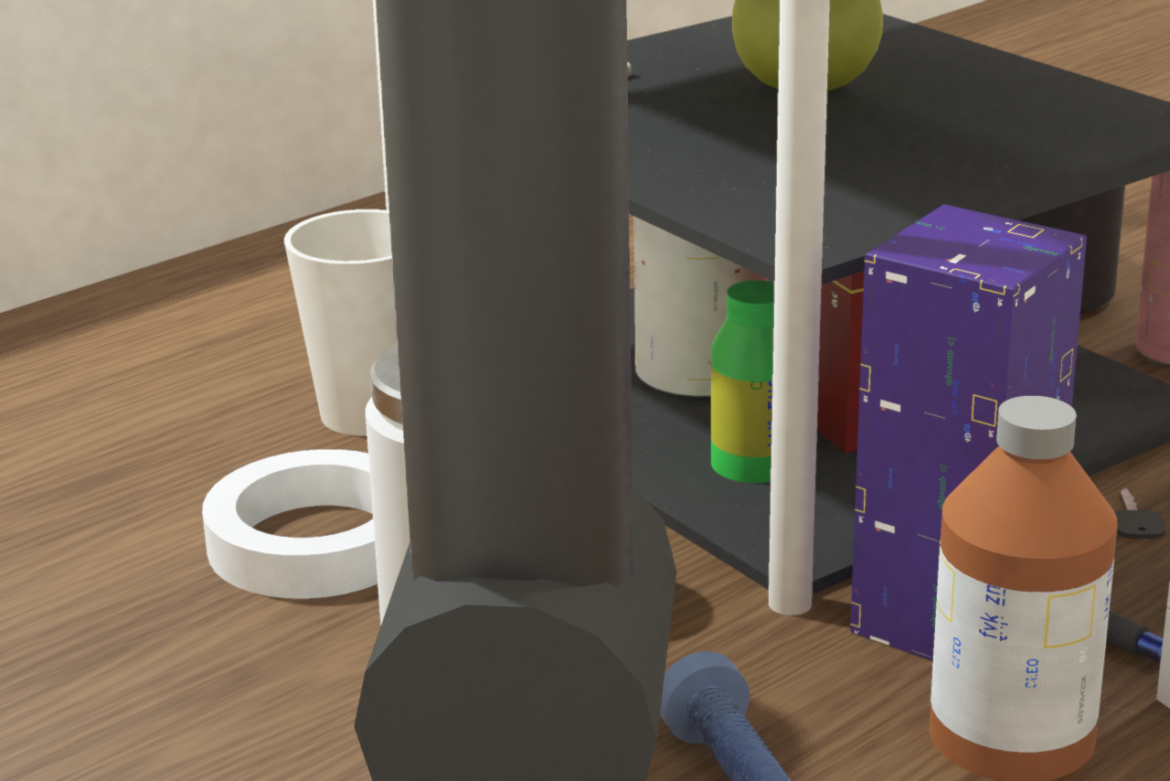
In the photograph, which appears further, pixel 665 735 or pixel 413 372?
pixel 665 735

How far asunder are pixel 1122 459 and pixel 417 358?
574mm

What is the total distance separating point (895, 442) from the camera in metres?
0.93

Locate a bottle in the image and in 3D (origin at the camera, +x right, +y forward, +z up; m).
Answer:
(744, 384), at (0.080, 1.082, 0.003)

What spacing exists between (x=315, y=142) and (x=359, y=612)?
0.54 metres

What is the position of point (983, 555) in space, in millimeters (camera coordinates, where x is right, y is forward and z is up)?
(157, 846, -65)

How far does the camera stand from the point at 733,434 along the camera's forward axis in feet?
3.60

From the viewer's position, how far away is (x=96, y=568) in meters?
1.05

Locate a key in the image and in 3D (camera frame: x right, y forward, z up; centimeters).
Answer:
(1138, 520), at (27.5, 107.1, -6.5)

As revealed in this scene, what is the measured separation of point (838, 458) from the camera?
112.8 cm

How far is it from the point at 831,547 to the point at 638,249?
0.725ft

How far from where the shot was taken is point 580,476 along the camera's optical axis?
679 mm

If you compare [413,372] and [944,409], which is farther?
[944,409]

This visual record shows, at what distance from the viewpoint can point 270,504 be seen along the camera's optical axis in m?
1.10

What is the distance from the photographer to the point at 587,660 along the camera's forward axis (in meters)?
0.68

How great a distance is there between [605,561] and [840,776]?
0.24 m

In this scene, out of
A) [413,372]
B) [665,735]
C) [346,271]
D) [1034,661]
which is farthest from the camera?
[346,271]

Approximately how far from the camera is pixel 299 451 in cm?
116.4

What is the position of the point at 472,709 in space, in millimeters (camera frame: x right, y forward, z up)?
(-36, 692, -103)
